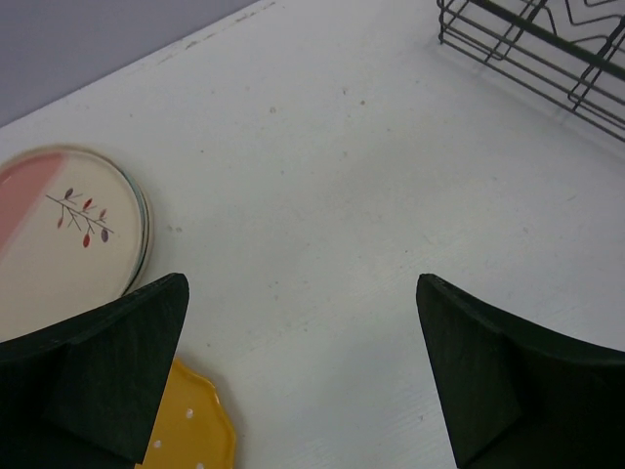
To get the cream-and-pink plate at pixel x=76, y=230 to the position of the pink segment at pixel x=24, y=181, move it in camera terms 68 mm to the left, 54 mm up and 18 mm forward.
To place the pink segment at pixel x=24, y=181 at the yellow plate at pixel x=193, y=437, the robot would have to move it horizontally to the right in the image.
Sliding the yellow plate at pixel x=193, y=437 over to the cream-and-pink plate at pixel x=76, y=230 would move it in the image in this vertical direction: up.
